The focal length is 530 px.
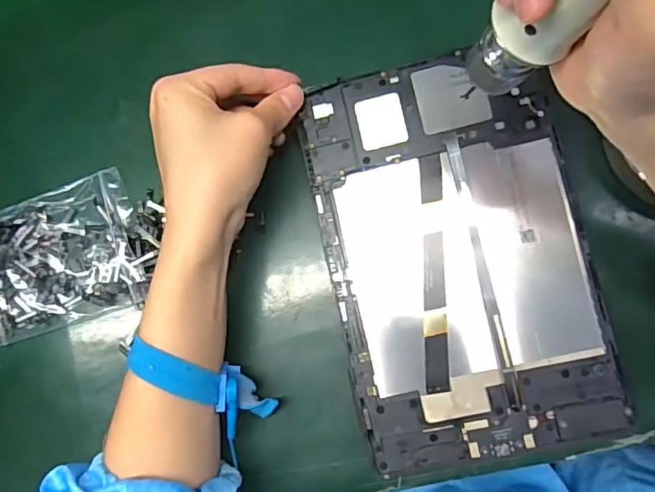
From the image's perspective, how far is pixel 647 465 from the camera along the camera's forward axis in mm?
364

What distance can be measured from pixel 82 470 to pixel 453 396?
0.721 ft

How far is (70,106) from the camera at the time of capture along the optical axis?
0.398 meters

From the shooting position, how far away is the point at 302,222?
362 millimetres

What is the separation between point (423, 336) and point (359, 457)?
9.4 cm

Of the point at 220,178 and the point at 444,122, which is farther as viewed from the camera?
the point at 444,122

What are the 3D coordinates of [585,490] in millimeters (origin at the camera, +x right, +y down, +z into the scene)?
(179, 170, 371)

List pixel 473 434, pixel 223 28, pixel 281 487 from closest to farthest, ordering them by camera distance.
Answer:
pixel 473 434 < pixel 281 487 < pixel 223 28

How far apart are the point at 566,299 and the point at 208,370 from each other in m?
0.213

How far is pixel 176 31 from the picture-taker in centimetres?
39.5

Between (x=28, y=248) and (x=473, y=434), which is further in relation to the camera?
(x=28, y=248)

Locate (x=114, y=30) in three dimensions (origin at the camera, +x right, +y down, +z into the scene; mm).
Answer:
(-162, -164, 407)

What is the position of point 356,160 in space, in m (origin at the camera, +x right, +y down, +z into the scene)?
(0.018, -0.054, 0.340)

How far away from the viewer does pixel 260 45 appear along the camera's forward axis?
1.245 ft

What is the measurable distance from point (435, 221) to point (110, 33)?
0.284 meters

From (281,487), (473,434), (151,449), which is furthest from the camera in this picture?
(281,487)

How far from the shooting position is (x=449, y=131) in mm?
334

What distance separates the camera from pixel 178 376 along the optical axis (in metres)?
0.292

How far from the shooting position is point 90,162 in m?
0.390

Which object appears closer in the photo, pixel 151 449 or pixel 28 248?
pixel 151 449

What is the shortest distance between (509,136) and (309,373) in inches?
7.72

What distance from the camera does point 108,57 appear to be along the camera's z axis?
0.402 metres

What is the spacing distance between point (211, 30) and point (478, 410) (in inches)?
12.36
